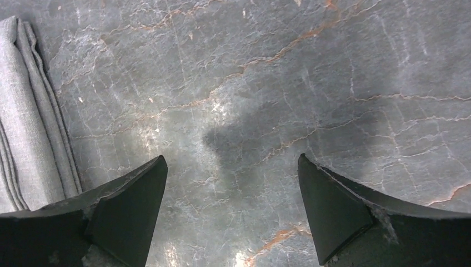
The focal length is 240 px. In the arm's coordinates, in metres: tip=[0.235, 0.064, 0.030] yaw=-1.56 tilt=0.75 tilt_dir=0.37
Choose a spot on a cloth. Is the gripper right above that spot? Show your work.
Cloth: pixel (40, 181)
Spot straight below the gripper: (242, 151)
Gap right in the picture ≈ -0.211 m
Gap up in the picture ≈ -0.047 m
Picture right, in the arm's axes = (cos(yaw), sin(yaw)) = (cos(-1.56), sin(-1.56)) = (0.011, -1.000)
Picture up, in the arm's axes = (-sin(yaw), cos(yaw)) = (1.000, 0.011)
Move = gap right × picture right + gap up × picture up = -0.211 × (0.011, -1.000) + (-0.047) × (1.000, 0.011) = (-0.049, 0.210) m
New position = tip + move = (0.235, 0.064) + (-0.049, 0.210) = (0.186, 0.274) m
Length of the move = √((-0.049)² + 0.210²) = 0.216 m
Lined up (within 0.02 m)? 0.216 ≥ 0.02, so no
